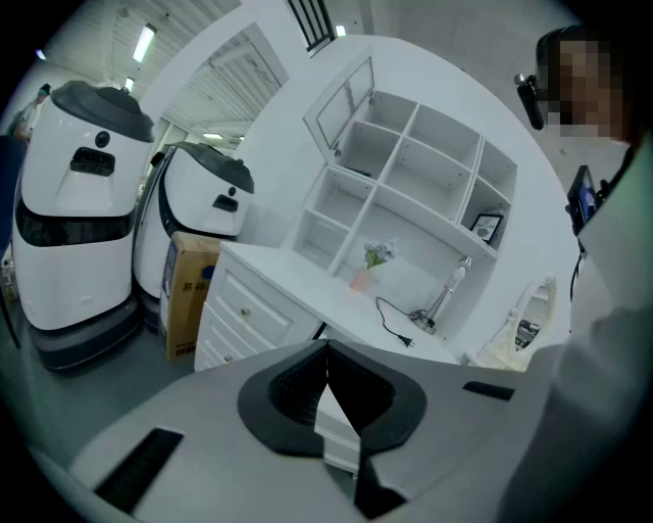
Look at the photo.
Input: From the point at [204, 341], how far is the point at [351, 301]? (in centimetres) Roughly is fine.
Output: 61
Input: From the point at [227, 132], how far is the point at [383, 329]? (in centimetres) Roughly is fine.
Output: 544
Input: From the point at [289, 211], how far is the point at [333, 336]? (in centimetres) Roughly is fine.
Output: 90
